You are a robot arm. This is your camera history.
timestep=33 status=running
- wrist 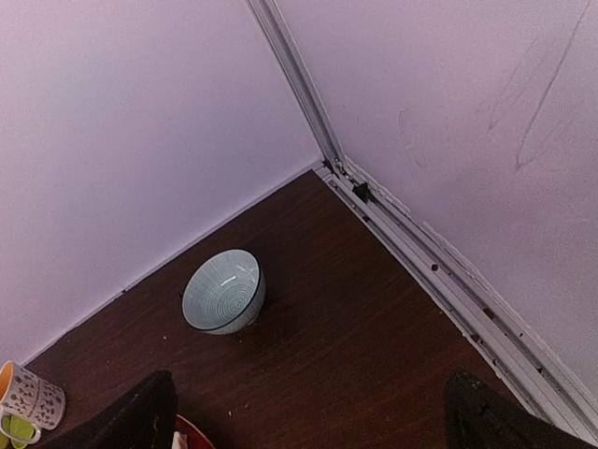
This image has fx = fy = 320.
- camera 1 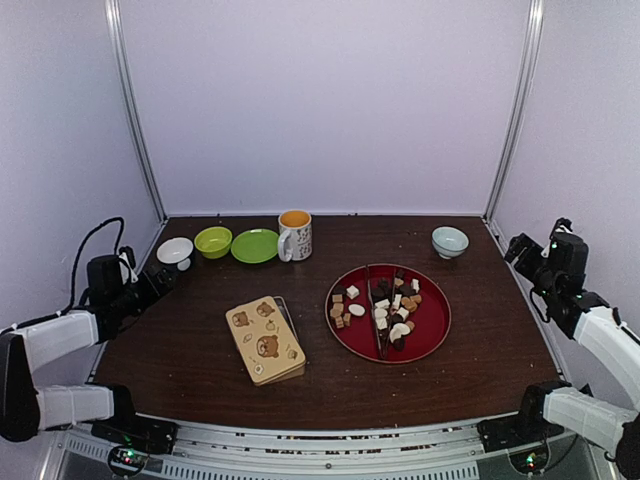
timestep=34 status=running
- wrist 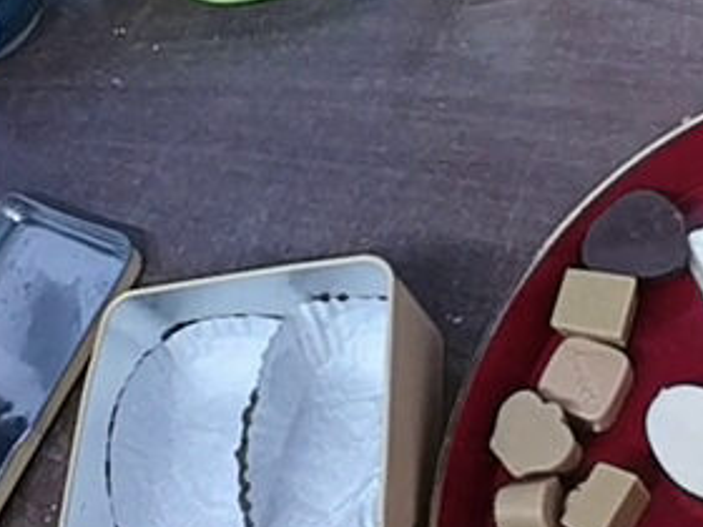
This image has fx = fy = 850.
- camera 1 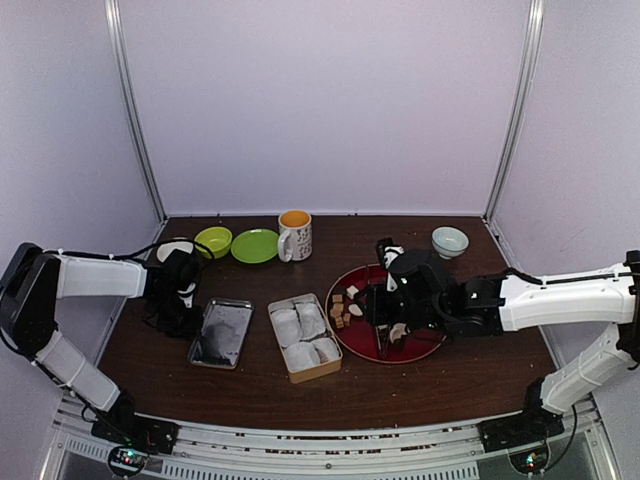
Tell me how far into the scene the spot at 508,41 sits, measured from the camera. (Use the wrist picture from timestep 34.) Roughly 0.354 metres from the viewpoint.
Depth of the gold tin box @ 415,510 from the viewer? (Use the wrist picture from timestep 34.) The depth is 0.245 metres.
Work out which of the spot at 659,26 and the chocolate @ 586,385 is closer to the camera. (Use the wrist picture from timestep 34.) The chocolate @ 586,385, by the look of it.
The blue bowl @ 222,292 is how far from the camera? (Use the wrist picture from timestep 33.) It's roughly 0.393 metres from the lens.
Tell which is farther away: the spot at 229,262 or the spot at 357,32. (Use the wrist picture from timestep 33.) The spot at 229,262 is deeper.
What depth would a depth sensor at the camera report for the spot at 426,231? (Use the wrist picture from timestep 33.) The depth is 0.397 metres.
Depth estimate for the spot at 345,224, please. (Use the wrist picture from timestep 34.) The depth is 0.341 metres.
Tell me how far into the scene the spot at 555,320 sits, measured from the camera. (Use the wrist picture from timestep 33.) It's about 0.203 metres away.
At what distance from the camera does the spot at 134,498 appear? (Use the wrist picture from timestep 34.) That's 0.296 metres.
